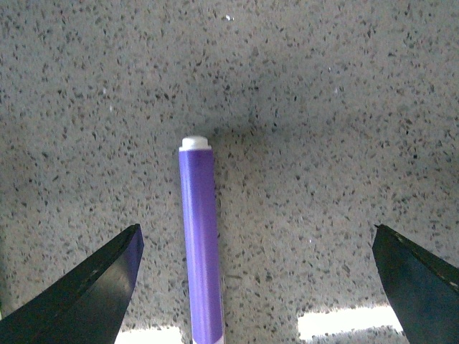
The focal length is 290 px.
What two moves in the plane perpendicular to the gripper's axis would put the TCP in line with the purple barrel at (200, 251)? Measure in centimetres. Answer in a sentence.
The alignment correction needed for the purple barrel at (200, 251) in the gripper frame is 2.2 cm left and 2.8 cm down.
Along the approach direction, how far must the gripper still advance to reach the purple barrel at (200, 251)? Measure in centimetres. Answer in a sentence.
The along-axis distance from the fingertips to the purple barrel at (200, 251) works out to 2.0 cm.
